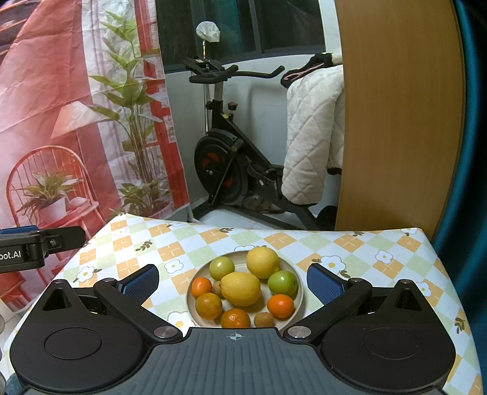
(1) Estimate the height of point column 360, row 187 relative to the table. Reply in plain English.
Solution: It's 60 mm up.
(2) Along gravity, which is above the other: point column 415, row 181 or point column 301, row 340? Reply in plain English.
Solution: It's point column 301, row 340.
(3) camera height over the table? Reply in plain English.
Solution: The camera is at 321 mm.
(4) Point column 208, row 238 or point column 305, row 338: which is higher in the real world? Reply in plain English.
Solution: It's point column 305, row 338.
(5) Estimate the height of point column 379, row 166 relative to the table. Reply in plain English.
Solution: It's 132 mm up.
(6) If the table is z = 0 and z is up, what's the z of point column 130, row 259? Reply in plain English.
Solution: Its height is 0 mm.
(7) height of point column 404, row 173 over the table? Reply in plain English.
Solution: Its height is 129 mm.
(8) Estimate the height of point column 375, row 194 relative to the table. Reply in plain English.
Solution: It's 50 mm up.
